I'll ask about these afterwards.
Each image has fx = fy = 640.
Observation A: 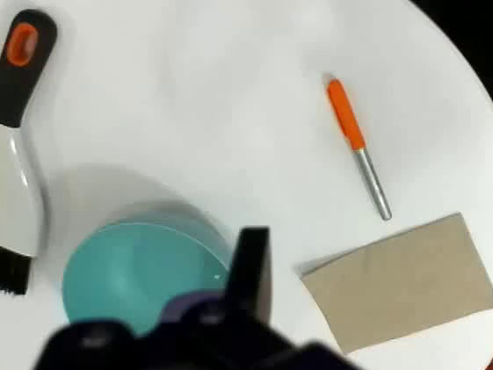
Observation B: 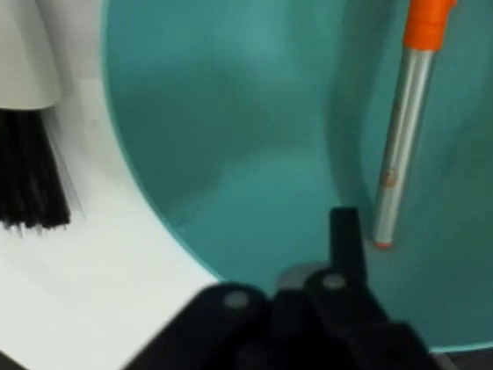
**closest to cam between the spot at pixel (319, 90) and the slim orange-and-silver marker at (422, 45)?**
The nearer one is the slim orange-and-silver marker at (422, 45).

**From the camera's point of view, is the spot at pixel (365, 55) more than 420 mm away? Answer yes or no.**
no

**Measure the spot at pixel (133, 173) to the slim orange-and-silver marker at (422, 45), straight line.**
That's roughly 95 mm.

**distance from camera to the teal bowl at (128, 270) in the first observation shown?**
Looks like 660 mm.

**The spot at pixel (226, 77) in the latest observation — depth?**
Depth: 216 mm.

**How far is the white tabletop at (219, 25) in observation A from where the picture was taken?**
Depth: 546 mm.

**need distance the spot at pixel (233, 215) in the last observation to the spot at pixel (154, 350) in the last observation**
roughly 113 mm

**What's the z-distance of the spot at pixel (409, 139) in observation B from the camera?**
Estimated at 212 mm.

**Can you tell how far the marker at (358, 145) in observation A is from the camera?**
I'd estimate 563 mm.

